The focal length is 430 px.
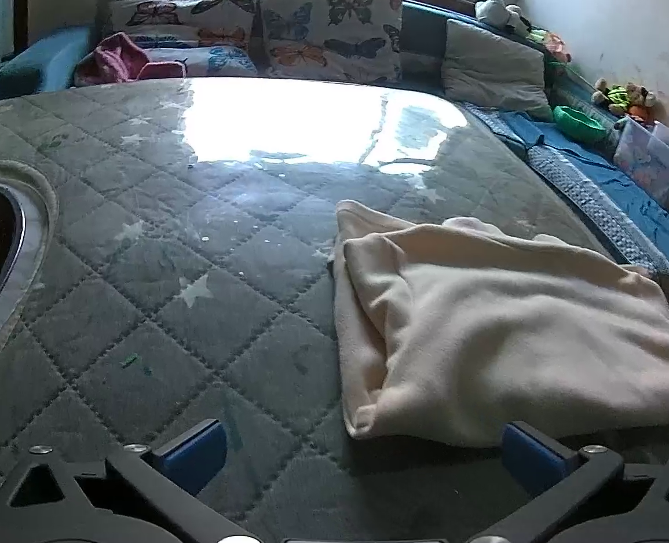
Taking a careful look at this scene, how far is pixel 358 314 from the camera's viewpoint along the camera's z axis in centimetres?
22.5

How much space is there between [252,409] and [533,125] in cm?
185.7

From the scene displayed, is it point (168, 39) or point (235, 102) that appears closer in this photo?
point (235, 102)

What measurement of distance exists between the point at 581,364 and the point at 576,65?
2536mm

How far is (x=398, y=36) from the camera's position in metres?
1.67

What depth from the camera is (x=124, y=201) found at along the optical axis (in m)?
0.28

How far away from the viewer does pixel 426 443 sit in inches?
7.19

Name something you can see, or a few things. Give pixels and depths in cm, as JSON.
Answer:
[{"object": "folded cream garment", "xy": [507, 318], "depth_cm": 21.0}, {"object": "quilted grey table", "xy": [142, 260], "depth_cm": 23.8}]

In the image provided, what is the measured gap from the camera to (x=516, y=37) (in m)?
1.86

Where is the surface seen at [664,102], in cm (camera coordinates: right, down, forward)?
(155.6, -88.7, 151.1)

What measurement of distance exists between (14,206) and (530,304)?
370 millimetres

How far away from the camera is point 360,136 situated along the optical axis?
16.62 inches

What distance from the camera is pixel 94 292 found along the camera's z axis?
0.21 metres

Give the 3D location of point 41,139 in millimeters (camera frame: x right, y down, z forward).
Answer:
(-289, -139, 339)

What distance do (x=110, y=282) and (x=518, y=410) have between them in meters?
0.22

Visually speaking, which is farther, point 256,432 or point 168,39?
point 168,39

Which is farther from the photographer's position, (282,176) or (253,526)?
(282,176)

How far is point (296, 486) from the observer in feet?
0.52
